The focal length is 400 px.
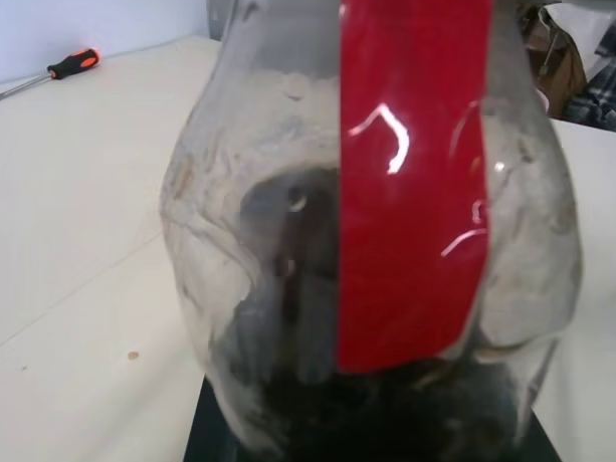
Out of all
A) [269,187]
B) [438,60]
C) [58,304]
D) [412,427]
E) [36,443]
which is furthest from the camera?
[58,304]

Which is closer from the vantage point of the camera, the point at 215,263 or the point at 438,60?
the point at 438,60

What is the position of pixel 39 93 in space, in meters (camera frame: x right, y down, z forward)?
(-0.342, -0.175, 0.495)

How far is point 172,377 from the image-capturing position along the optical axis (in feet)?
0.68

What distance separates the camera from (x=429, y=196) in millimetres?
95

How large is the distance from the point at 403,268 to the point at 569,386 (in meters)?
0.20

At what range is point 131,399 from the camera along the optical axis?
195 mm

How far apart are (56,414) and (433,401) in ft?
0.64

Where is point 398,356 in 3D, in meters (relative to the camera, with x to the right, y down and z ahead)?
(0.018, 0.025, 0.080)

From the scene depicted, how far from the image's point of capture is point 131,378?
20.4 cm

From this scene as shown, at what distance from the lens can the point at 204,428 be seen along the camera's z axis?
0.224ft

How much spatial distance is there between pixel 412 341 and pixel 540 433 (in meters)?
0.03

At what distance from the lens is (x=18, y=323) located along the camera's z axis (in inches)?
8.80

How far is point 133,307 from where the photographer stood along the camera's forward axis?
24.0 cm

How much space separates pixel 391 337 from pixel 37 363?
0.21 meters

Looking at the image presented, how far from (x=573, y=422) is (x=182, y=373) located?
20.3 cm

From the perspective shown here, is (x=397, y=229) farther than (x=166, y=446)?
No

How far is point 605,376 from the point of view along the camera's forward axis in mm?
222

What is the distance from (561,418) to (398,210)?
0.18 metres

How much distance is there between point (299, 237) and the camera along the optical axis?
0.11 meters

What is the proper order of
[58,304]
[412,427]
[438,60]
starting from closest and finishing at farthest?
[412,427] → [438,60] → [58,304]

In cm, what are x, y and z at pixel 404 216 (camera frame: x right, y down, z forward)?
(2.2, -0.3, 9.0)

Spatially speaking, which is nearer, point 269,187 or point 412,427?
point 412,427
